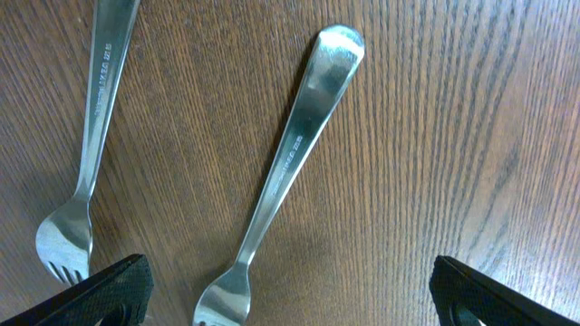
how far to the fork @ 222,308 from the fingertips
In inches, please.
About 3.4 in straight-line.

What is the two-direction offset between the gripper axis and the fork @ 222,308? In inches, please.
The gripper should go 1.4 in left and 2.6 in down.

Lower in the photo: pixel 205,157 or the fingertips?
The fingertips are lower in the photo.

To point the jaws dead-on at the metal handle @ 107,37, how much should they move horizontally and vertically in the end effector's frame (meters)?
Move 0.073 m left and 0.068 m up.

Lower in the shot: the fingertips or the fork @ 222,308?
The fork @ 222,308 is lower in the shot.

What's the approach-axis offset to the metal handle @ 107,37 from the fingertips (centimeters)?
5.5 cm more.

